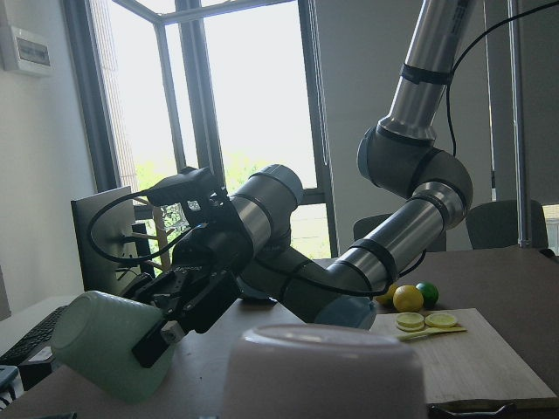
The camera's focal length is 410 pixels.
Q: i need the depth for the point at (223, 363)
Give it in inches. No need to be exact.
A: Approximately 32 in
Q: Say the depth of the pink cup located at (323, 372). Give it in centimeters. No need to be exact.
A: Approximately 9 cm
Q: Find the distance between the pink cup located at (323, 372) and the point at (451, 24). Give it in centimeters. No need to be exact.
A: Approximately 64 cm
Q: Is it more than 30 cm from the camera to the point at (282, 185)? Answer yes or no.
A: Yes
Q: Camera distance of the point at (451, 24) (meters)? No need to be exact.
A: Approximately 0.60 m
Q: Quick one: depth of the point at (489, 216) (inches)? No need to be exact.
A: Approximately 78 in
